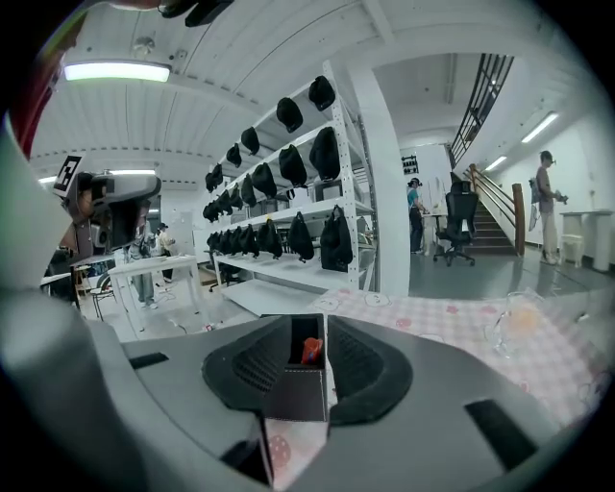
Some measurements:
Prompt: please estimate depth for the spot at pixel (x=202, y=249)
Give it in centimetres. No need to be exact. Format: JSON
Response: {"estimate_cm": 431}

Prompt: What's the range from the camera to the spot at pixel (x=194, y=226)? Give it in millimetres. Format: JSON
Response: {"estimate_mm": 4158}

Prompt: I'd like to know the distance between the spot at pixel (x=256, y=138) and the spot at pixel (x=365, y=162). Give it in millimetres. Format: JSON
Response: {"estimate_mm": 891}

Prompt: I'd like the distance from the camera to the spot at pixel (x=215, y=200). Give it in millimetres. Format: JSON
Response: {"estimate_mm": 1589}

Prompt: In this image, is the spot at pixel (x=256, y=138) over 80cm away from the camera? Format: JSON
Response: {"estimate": true}

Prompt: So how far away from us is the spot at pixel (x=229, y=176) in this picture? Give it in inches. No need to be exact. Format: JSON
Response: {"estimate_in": 74}

